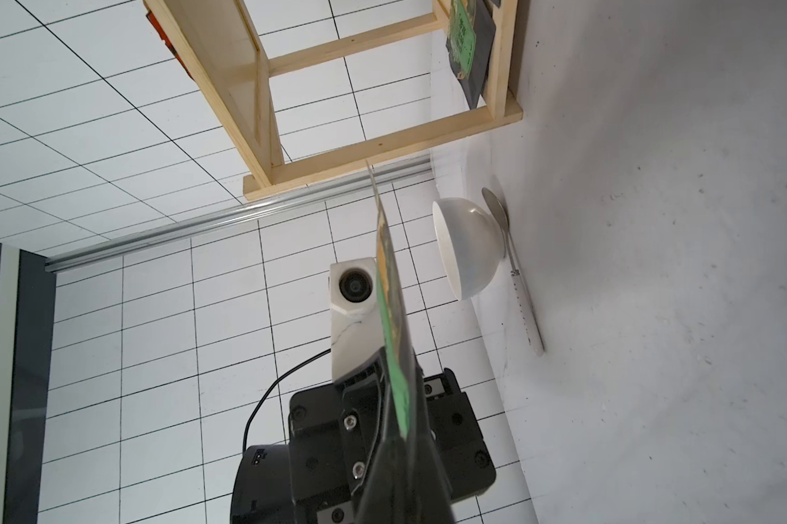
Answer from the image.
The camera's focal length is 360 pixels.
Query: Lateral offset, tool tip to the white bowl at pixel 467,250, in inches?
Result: right 2.6 in
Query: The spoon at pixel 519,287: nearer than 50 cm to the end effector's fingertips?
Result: yes
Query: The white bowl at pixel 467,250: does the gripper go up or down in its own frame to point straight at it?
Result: down
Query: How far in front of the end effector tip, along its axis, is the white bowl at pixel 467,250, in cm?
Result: about 28.8 cm
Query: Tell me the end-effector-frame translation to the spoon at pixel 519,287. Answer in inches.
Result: right 4.8 in; down 4.5 in; forward 10.6 in
